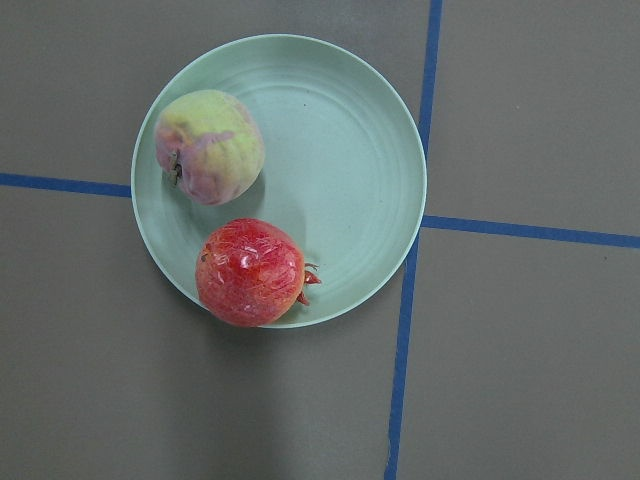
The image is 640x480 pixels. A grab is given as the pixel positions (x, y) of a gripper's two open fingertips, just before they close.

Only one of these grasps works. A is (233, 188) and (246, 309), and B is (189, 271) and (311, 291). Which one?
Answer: B

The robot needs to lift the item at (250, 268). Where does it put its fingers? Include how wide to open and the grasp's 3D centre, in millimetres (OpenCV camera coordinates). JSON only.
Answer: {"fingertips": [[226, 216], [276, 328]], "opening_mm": 90, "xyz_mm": [-50, 25, 336]}

